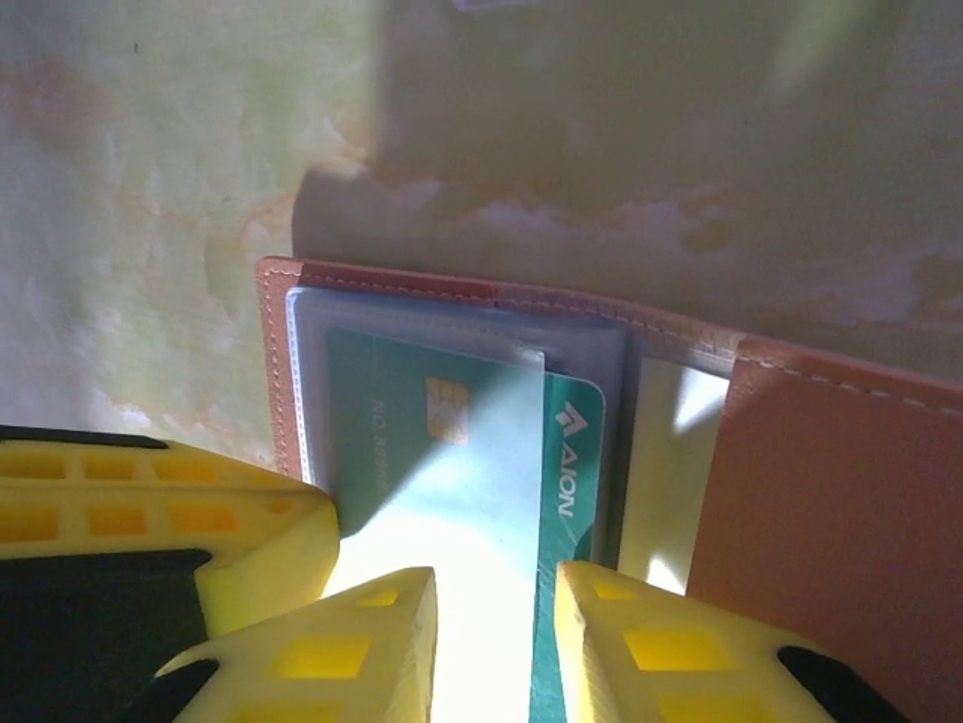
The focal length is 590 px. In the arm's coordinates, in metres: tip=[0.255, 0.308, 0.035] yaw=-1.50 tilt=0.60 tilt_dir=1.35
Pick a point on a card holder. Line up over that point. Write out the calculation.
Card holder: pixel (828, 518)
Where the gripper would land: (515, 572)
Error right in the picture ≈ 0.044 m
Error up in the picture ≈ 0.021 m
Picture right, in the arm's axes = (cos(yaw), sin(yaw)) = (cos(-1.50), sin(-1.50)) = (0.071, -0.997)
Picture up, in the arm's axes = (-sin(yaw), cos(yaw)) = (0.997, 0.071)
Move = error right × picture right + error up × picture up = 0.044 × (0.071, -0.997) + 0.021 × (0.997, 0.071) = (0.024, -0.042) m
New position = tip + move = (0.255, 0.308) + (0.024, -0.042) = (0.279, 0.266) m
Distance to move = √(0.024² + (-0.042)²) = 0.048 m
Lined up before the move (within 0.02 m)? 0.048 ≥ 0.02, so no
